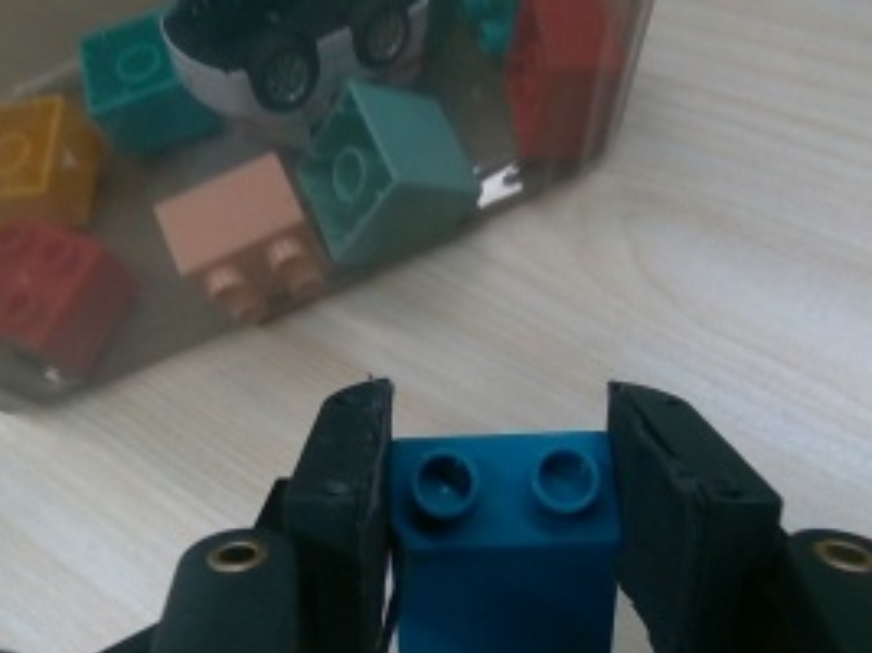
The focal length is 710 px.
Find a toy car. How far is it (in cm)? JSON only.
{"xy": [266, 53], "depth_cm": 11.8}
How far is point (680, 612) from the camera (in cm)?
7.8
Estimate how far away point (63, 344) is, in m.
0.169
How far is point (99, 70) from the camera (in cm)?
10.8
